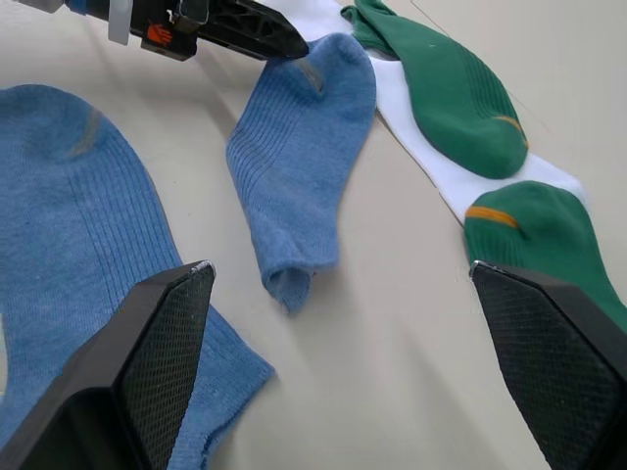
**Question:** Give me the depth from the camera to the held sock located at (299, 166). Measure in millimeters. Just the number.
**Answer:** 226

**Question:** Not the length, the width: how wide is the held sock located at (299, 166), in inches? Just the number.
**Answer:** 2.9

